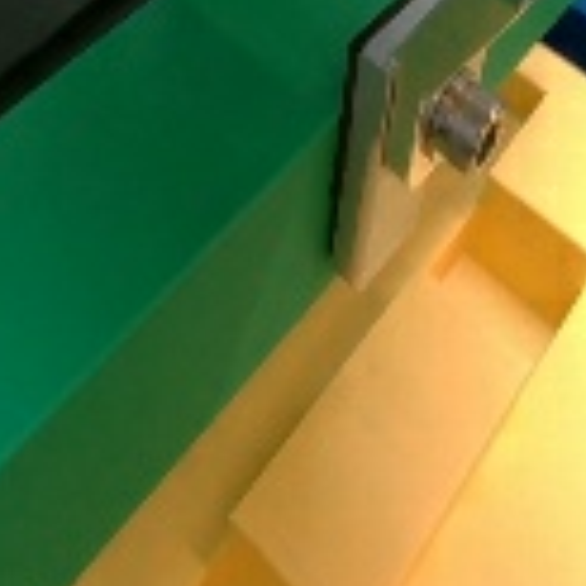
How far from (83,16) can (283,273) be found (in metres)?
0.21

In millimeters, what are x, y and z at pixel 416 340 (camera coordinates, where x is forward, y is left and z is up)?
(179, -29, -9)

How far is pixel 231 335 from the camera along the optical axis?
120mm

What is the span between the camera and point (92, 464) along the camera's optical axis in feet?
0.34

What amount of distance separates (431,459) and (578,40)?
16.3 cm

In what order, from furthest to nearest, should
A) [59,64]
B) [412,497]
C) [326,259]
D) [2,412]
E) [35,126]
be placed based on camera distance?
[59,64] > [412,497] > [326,259] > [35,126] > [2,412]

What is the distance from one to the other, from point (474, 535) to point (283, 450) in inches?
1.77

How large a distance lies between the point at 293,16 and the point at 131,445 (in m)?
0.06

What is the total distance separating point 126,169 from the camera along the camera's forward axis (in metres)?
0.11

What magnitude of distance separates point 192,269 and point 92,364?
0.057ft

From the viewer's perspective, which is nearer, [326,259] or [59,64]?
[326,259]

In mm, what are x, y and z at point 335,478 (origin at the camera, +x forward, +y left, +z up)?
(162, -9, -30)

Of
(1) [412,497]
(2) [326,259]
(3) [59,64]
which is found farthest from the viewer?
(3) [59,64]

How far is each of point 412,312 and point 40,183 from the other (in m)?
0.10

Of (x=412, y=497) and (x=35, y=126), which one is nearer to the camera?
(x=35, y=126)

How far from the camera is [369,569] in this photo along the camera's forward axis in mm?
153

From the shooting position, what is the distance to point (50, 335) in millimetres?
94

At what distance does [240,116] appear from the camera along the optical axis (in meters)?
0.12

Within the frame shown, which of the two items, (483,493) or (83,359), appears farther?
(483,493)

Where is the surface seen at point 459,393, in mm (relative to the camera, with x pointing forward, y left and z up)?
(174, -38, -17)

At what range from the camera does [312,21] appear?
0.422 ft

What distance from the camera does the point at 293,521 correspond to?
6.14 inches

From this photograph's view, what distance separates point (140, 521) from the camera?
163 millimetres
